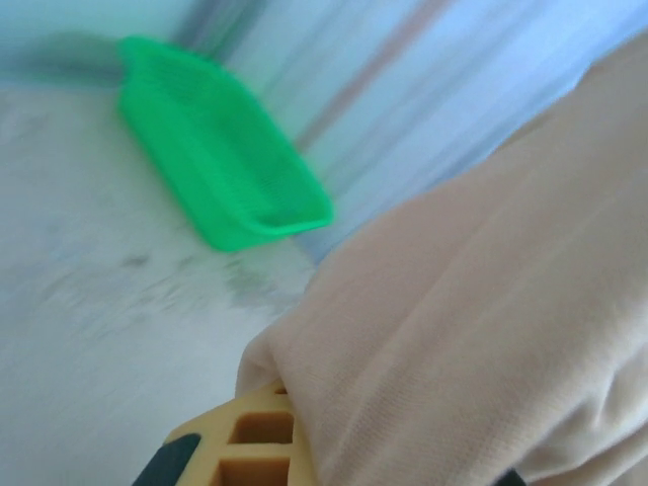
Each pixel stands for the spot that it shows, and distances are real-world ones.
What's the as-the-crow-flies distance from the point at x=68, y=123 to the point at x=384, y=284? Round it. 58 centimetres
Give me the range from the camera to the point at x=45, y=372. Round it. 32 centimetres
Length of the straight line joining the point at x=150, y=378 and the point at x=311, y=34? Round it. 61 centimetres
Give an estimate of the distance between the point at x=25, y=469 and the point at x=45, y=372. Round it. 7 centimetres
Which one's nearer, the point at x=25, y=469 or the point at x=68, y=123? the point at x=25, y=469
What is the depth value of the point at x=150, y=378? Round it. 38 centimetres
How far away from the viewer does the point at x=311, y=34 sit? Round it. 69 centimetres
